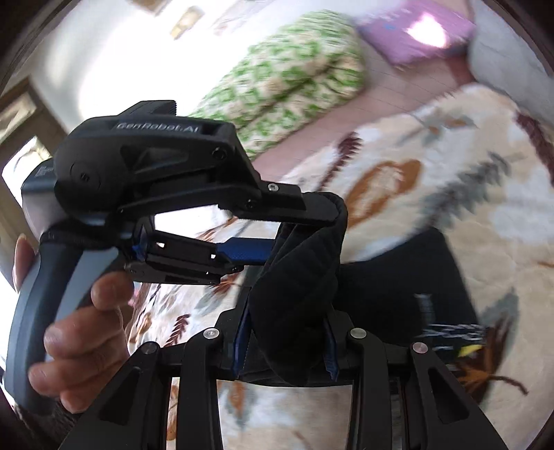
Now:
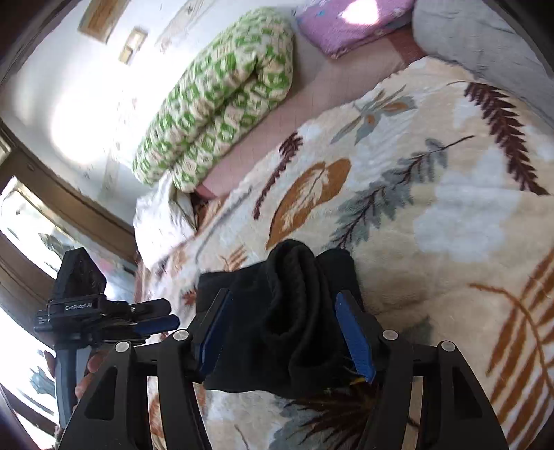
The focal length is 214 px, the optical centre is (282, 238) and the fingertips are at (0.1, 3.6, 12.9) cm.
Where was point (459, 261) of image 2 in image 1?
[530, 245]
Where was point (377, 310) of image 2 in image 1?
[473, 285]
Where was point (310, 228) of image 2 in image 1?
[387, 216]
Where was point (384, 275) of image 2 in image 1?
[473, 257]
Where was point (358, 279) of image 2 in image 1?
[454, 260]
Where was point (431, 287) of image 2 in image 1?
[514, 265]
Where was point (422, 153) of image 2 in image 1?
[488, 162]
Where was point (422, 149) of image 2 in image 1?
[487, 159]
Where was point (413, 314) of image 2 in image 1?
[502, 288]
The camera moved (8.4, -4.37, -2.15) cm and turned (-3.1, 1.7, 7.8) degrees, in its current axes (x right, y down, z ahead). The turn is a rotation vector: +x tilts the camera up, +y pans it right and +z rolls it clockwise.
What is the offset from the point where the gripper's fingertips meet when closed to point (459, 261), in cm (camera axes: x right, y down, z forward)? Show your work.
Match in image 1: (530, 245)
Lens distortion: too large to triangulate
Depth ~ 11.3 cm
Right of the camera ~ 12.8 cm
Down from the camera ~ 1.7 cm
From the fingertips = (right, down, depth) - fingertips = (12.8, 1.7, 11.3) - (0.1, 3.6, 12.9) = (12.7, -1.9, -1.6) cm
Would closing now pinch that exact spot? no
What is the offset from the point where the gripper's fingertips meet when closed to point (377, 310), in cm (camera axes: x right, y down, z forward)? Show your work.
Match in image 1: (473, 285)
Lens distortion: too large to triangulate
Depth ~ 14.9 cm
Right of the camera ~ 7.5 cm
Down from the camera ~ 5.7 cm
From the fingertips = (right, down, depth) - fingertips = (7.5, 5.7, 14.9) - (0.1, 3.6, 12.9) = (7.4, 2.1, 2.0) cm
Would closing now pinch that exact spot? no
